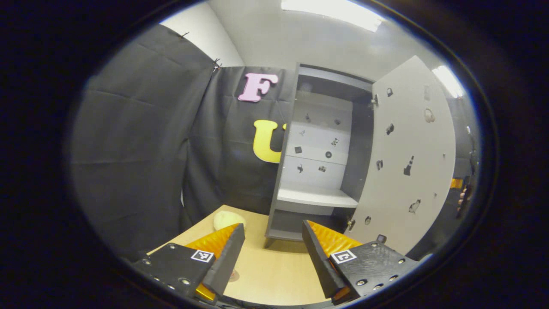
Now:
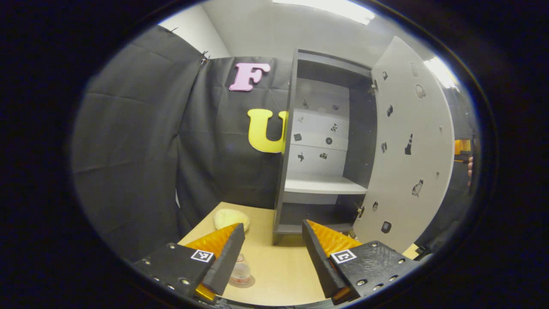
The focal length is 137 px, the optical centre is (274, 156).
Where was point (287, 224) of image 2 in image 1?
[277, 230]
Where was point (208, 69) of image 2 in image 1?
[219, 77]
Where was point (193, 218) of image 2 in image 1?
[195, 217]
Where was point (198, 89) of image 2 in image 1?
[209, 97]
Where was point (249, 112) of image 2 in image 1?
[256, 123]
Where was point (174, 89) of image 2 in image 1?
[186, 96]
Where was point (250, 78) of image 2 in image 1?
[258, 89]
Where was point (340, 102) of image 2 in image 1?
[343, 117]
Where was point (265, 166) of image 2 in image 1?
[267, 175]
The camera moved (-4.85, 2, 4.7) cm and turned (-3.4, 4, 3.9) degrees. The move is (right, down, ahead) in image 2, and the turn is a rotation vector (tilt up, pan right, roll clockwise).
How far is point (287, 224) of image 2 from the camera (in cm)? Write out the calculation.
Same point in image 1: (277, 230)
Lens distortion: too large to triangulate
Depth by eye ≈ 53.6 cm
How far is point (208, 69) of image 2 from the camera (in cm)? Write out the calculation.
Same point in image 1: (219, 77)
Lens distortion: too large to triangulate
Depth by eye ≈ 85.2 cm
